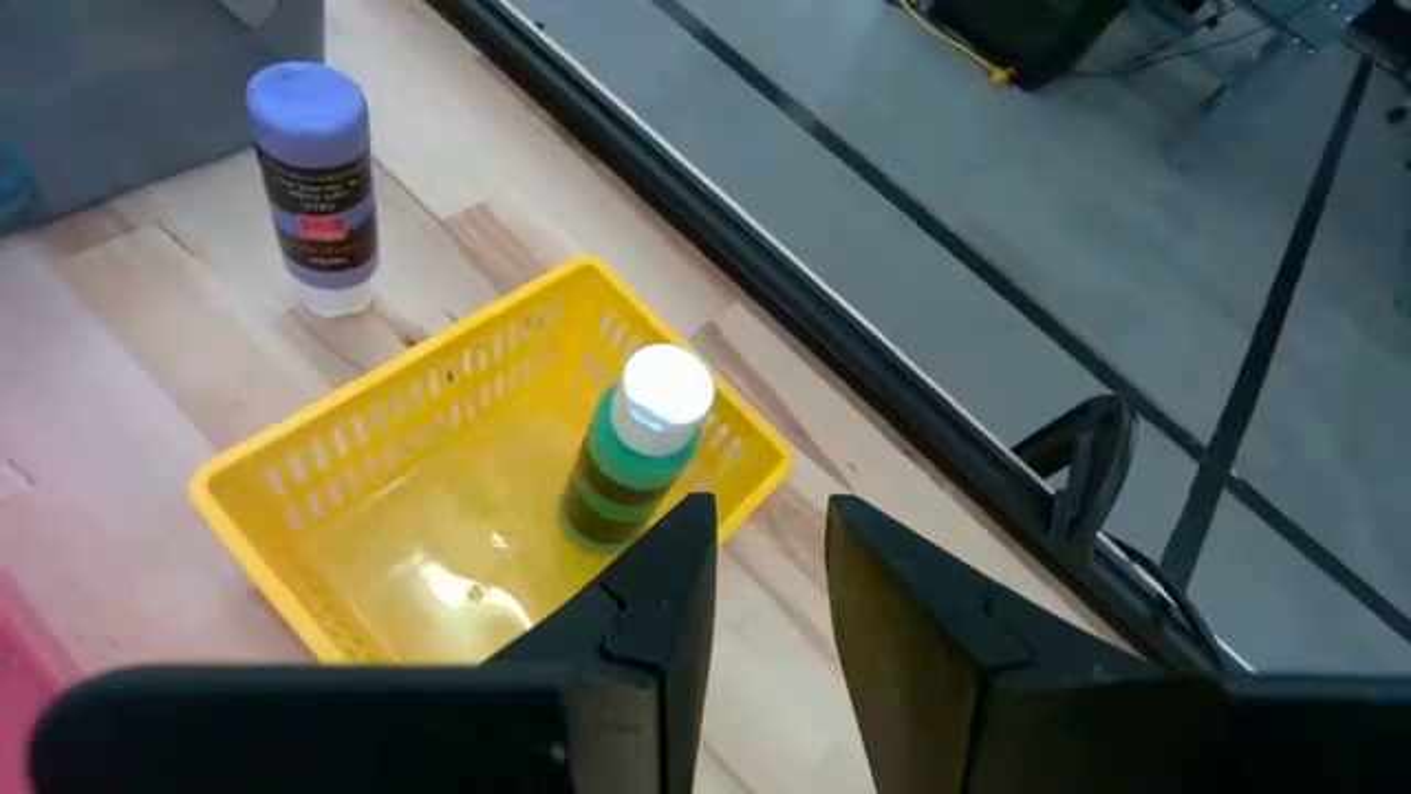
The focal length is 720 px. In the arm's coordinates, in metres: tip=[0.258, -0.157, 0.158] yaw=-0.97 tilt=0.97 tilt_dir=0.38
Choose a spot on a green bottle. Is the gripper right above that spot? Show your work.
Green bottle: at (649, 415)
Spot straight below the gripper: (584, 715)
Offset right in the image ~ -0.003 m
Offset up in the image ~ 0.063 m
Image right, in the arm's axes = (cos(yaw), sin(yaw)) = (cos(-0.97), sin(-0.97)) = (0.565, -0.825)
Image up, in the arm's axes = (-sin(yaw), cos(yaw)) = (0.825, 0.565)
Move = offset right * image right + offset up * image up = -0.003 * (0.565, -0.825) + 0.063 * (0.825, 0.565) = (0.050, 0.038) m
Goal = tip + move = (0.258, -0.157) + (0.050, 0.038) = (0.308, -0.119) m
Distance to move = sqrt(0.050**2 + 0.038**2) = 0.063 m
Lined up (within 0.02 m)? 0.063 >= 0.02, so no
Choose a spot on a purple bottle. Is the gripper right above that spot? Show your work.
Purple bottle: at (305, 100)
Spot straight below the gripper: (584, 715)
Offset right in the image ~ -0.117 m
Offset up in the image ~ 0.150 m
Image right, in the arm's axes = (cos(yaw), sin(yaw)) = (cos(-0.97), sin(-0.97)) = (0.565, -0.825)
Image up, in the arm's axes = (-sin(yaw), cos(yaw)) = (0.825, 0.565)
Move = offset right * image right + offset up * image up = -0.117 * (0.565, -0.825) + 0.150 * (0.825, 0.565) = (0.058, 0.181) m
Goal = tip + move = (0.258, -0.157) + (0.058, 0.181) = (0.316, 0.024) m
Distance to move = sqrt(0.058**2 + 0.181**2) = 0.190 m
Lined up (within 0.02 m)? 0.190 >= 0.02, so no
